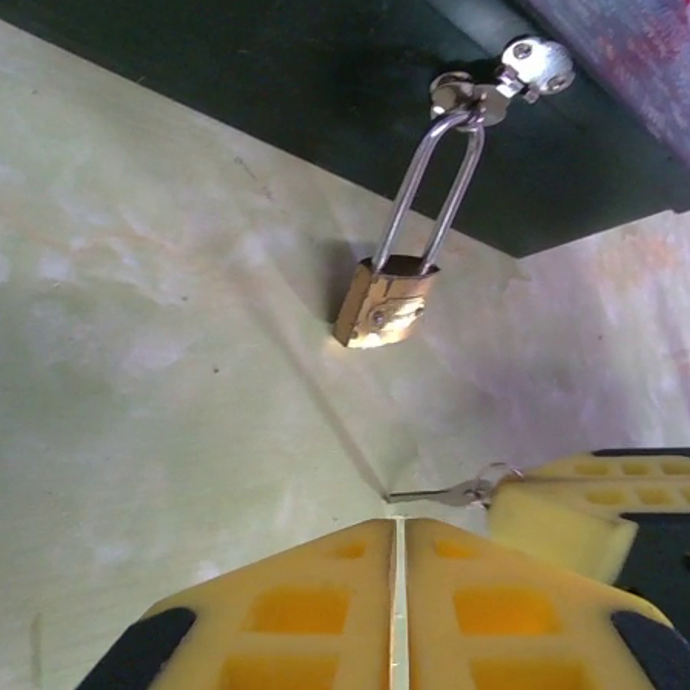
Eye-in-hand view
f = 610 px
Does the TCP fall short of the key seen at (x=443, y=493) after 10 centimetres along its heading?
No.

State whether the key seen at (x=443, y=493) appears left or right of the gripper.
Right.

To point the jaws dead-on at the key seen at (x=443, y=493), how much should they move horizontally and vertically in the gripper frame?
Right 1.4 centimetres and down 7.4 centimetres.

